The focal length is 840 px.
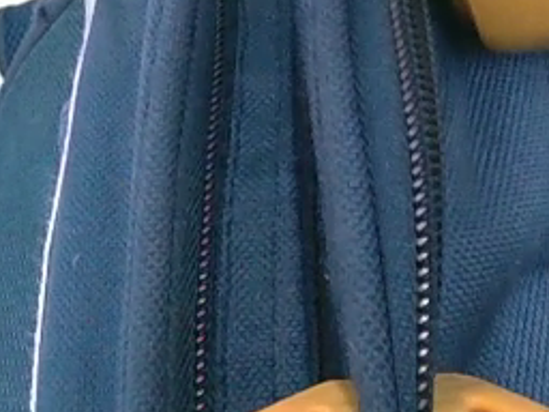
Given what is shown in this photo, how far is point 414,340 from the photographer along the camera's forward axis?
0.289 feet

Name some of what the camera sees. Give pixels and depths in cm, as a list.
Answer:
- zipper (410, 140): 9.9 cm

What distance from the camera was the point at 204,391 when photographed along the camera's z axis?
0.11 meters

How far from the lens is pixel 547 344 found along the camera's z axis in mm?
105

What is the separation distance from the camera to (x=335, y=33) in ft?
0.34

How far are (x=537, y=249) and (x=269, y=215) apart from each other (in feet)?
0.12

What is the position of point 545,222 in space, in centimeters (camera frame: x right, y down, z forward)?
(3.6, 0.2, 11.0)

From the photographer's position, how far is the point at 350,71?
0.337ft

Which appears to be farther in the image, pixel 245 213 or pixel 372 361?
pixel 245 213

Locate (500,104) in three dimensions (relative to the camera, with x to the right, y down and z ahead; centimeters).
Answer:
(3.2, -1.4, 11.4)

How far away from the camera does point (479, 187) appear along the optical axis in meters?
0.11

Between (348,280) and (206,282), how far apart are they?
28mm

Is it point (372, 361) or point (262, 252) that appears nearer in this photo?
point (372, 361)

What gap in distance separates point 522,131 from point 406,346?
4.1 centimetres

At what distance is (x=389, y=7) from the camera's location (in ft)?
0.35

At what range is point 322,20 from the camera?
106 millimetres
